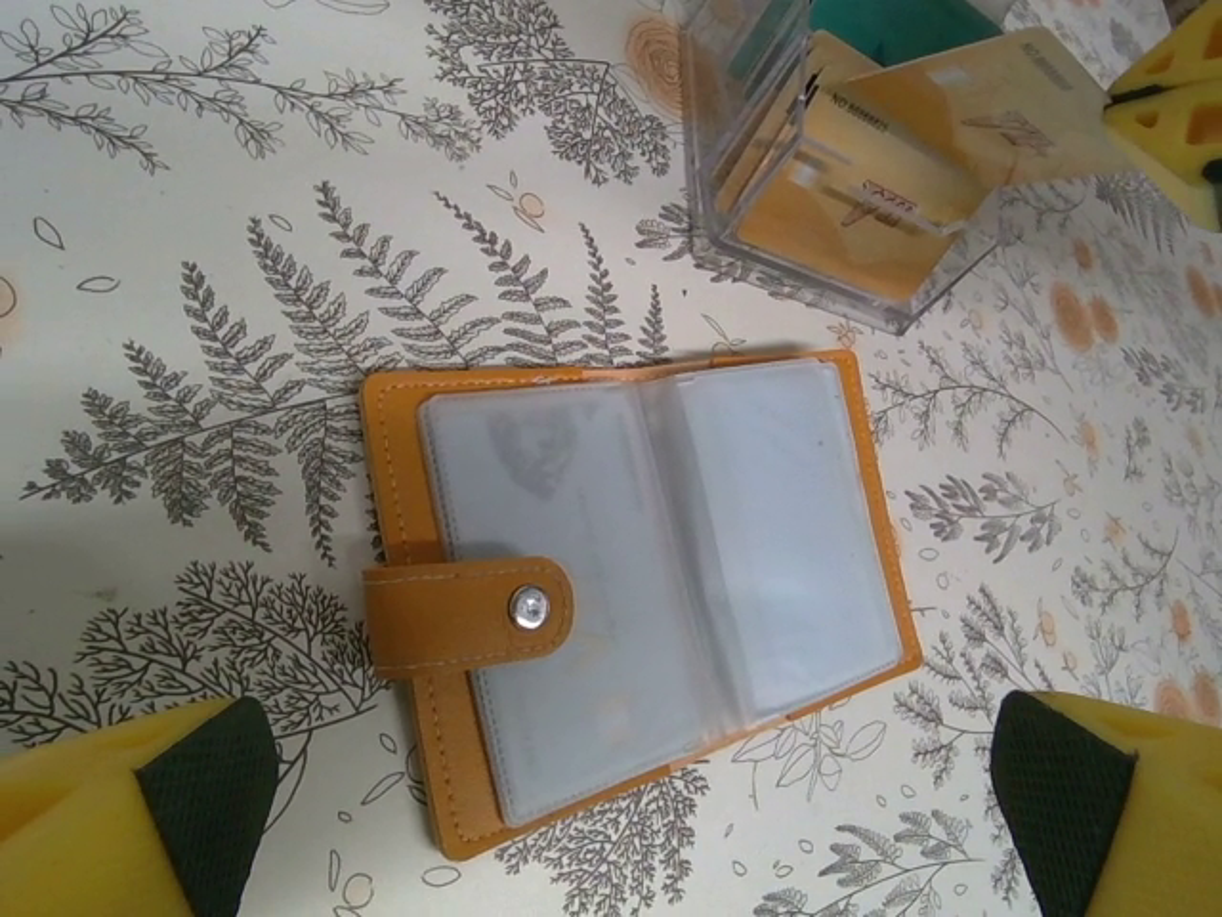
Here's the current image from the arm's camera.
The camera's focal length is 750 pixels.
| object width the card holder at pixel (690, 511) | 101 mm |
| the card holder at pixel (690, 511) depth | 196 mm |
